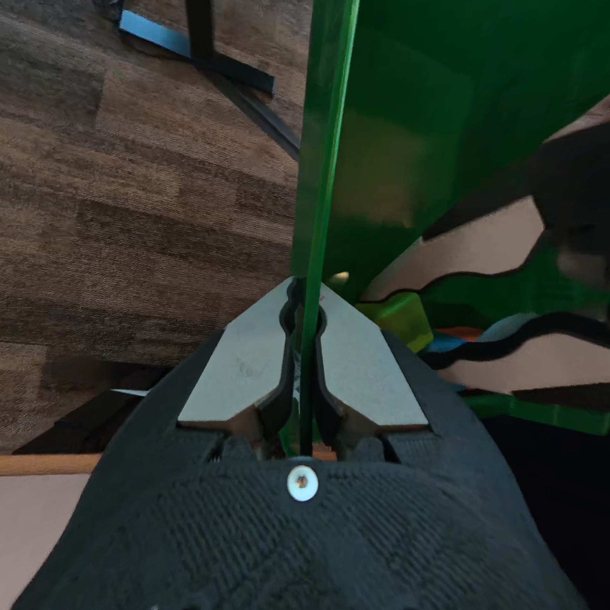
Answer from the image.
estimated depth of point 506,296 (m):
0.219
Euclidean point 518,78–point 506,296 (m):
0.176
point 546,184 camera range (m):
0.086
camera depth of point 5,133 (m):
0.815
